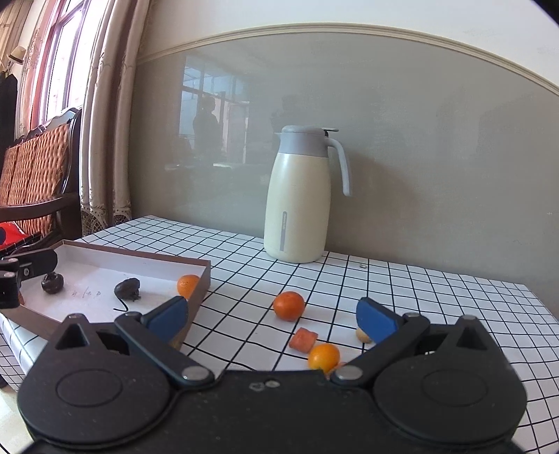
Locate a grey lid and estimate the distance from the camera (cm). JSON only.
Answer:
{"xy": [300, 130], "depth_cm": 47.0}

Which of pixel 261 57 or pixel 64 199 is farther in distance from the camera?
pixel 64 199

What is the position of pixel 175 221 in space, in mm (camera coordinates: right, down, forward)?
(-312, -51, 786)

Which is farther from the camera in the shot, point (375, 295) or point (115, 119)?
point (115, 119)

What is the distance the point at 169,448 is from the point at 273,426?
2.1 centimetres

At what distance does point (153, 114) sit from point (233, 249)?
1.791 ft

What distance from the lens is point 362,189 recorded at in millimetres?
576

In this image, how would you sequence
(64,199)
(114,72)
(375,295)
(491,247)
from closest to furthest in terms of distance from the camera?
(375,295)
(491,247)
(114,72)
(64,199)

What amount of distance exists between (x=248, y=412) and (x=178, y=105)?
2.708ft

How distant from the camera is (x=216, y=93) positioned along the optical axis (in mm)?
635

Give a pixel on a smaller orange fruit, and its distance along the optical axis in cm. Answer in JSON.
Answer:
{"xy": [324, 357], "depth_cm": 24.8}

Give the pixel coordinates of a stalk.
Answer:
(124, 305)

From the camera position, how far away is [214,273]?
470 millimetres

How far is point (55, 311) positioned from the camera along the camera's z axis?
0.905 feet

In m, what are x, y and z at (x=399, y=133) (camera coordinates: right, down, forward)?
(0.286, -0.237, 0.510)

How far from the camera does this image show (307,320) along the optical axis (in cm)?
35.9

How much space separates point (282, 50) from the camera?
542 mm

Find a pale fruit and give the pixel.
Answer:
(362, 336)

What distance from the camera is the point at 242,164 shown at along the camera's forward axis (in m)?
0.663

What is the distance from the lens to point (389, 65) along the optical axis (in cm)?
46.8

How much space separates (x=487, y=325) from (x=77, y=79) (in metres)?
2.021

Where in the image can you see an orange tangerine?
[187,285]
